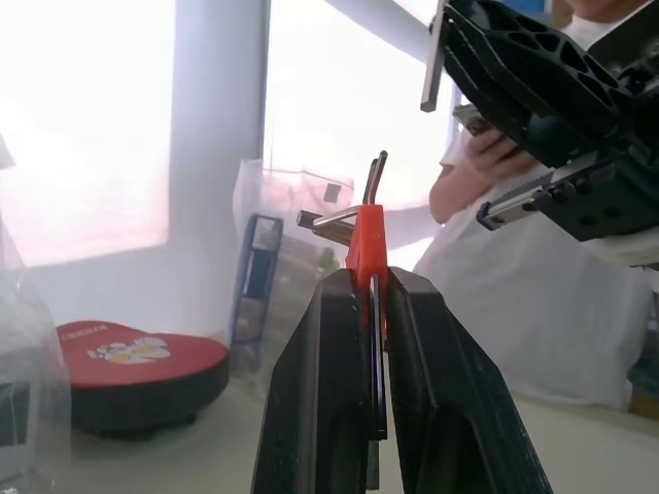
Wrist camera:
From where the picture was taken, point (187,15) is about 32.6 inches away.
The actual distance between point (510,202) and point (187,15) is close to 34.4 inches.
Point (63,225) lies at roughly 27.6 inches from the camera.
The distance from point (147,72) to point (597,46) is 31.5 inches.
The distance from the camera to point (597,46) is 7.3 inches.
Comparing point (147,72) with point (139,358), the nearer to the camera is point (139,358).
